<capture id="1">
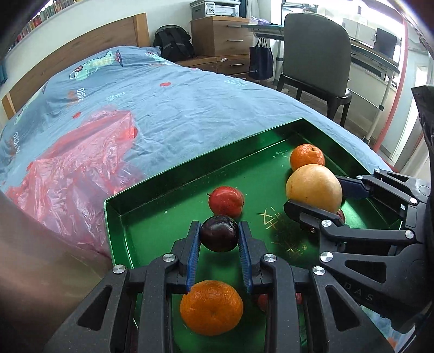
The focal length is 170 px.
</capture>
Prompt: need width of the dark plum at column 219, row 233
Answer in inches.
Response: 1.0 inches

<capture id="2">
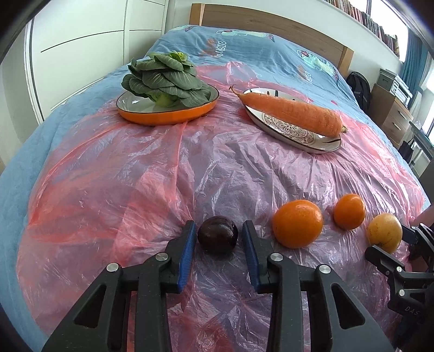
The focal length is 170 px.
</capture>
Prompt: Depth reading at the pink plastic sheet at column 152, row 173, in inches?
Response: 5.0 inches

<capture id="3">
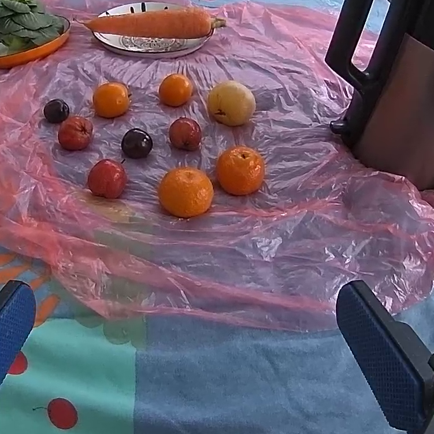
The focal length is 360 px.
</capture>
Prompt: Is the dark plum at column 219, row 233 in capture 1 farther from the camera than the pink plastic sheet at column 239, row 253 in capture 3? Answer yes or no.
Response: no

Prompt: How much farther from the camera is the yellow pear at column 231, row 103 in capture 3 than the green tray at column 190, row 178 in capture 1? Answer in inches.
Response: 6.8 inches

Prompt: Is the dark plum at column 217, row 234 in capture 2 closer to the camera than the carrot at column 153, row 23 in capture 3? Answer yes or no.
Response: yes

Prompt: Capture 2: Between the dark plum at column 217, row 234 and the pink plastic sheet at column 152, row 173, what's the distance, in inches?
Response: 2.8 inches

